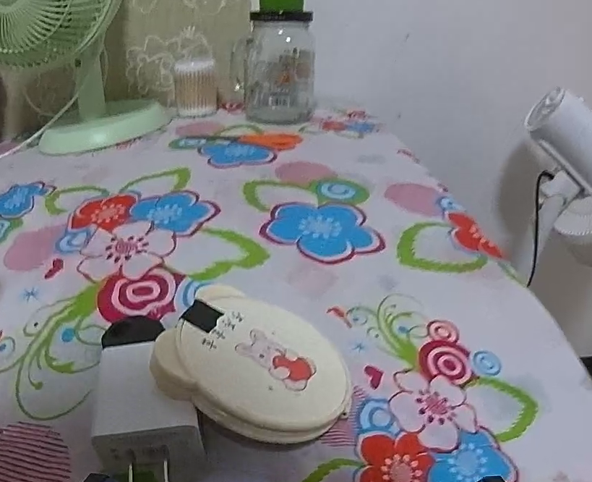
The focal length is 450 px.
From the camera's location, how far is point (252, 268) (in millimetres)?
258

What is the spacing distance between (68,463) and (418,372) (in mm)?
158

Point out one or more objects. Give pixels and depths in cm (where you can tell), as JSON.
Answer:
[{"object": "white plug charger", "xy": [143, 418], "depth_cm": 13.7}, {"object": "swab jar", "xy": [195, 89], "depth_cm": 55.4}, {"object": "green fan", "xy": [45, 6]}]

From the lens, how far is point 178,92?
564mm

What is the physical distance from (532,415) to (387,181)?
252 mm

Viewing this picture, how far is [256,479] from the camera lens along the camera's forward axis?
0.440ft

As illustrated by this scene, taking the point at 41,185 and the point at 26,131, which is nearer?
the point at 41,185

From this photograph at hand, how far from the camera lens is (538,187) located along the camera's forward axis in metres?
0.60

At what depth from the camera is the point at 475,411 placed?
17.2 cm

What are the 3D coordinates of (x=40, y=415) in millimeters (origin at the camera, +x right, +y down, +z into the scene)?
(-114, 70, 161)

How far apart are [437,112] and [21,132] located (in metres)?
0.66

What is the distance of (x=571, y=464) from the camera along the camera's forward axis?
0.15m

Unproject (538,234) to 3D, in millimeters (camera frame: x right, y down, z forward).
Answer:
(380, -29, 632)

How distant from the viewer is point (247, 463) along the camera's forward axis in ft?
0.49

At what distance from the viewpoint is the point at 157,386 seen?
14.9cm

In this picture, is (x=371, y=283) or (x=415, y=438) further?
(x=371, y=283)

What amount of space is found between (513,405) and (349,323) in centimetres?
9.0

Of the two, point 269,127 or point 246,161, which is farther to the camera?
point 269,127
